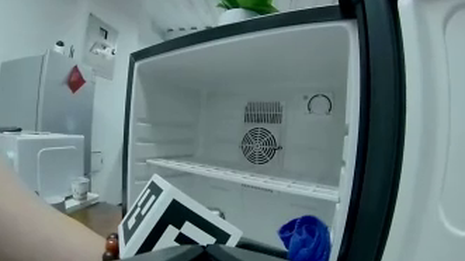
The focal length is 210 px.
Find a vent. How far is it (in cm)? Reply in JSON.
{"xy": [260, 112], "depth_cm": 46.5}
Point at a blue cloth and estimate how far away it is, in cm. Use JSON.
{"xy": [306, 236], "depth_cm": 20.6}
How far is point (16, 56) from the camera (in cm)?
126.7
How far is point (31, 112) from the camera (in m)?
1.116
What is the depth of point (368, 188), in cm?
13.5
